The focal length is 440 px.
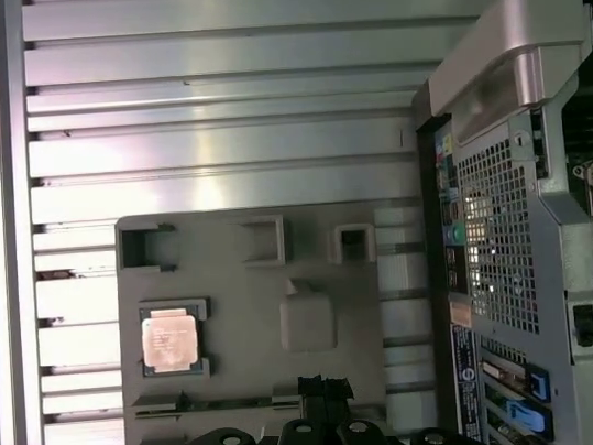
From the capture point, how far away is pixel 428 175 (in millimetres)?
360

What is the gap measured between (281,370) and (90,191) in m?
0.221

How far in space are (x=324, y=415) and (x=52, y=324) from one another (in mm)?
320

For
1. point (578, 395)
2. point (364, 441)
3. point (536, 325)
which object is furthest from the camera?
point (536, 325)

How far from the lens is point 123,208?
0.369 meters

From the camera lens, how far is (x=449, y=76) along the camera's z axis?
0.291m

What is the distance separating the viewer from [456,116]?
12.63 inches

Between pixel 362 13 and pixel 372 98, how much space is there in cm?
7.7

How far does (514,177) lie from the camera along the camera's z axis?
24.6 cm

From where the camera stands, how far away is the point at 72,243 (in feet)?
1.204

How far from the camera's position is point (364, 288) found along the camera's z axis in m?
0.367

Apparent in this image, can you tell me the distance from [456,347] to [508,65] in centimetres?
22.4

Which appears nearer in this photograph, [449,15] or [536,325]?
[536,325]

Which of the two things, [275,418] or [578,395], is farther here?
[275,418]

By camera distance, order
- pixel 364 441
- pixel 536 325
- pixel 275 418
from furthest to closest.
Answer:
pixel 275 418, pixel 536 325, pixel 364 441

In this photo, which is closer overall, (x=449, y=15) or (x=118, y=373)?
(x=118, y=373)

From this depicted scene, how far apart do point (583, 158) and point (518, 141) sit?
174mm

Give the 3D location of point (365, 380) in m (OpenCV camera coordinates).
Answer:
(0.058, 0.133, 0.362)

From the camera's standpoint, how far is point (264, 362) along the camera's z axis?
0.360 metres

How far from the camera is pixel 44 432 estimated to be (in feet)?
1.174

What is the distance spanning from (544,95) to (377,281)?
19.8cm

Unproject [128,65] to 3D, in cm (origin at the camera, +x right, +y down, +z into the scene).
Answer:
(-14.6, -13.6, 37.7)

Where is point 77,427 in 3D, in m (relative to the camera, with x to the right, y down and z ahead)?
(-0.183, 0.172, 0.358)
